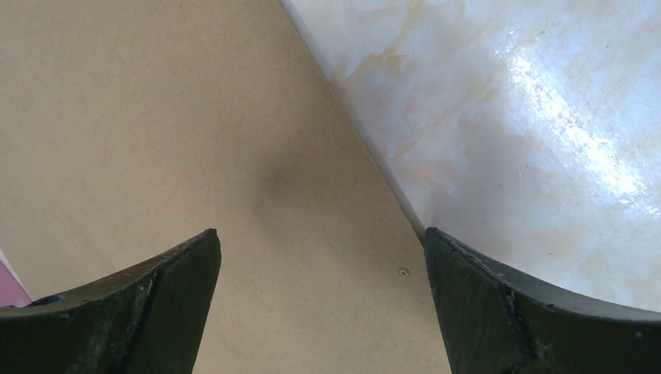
Out of pixel (197, 331) and pixel (41, 135), the one further from the camera is pixel (41, 135).
From the viewpoint of this photo, pixel (8, 156) is 249mm away.
Of pixel (581, 298) and pixel (104, 150), the more remote from the camera is pixel (104, 150).
From where the picture was taken, pixel (594, 74) is about 116mm away.
The distance from pixel (8, 156) to pixel (41, 135) is 47mm.
The distance between the lens and pixel (551, 189) is 130mm.
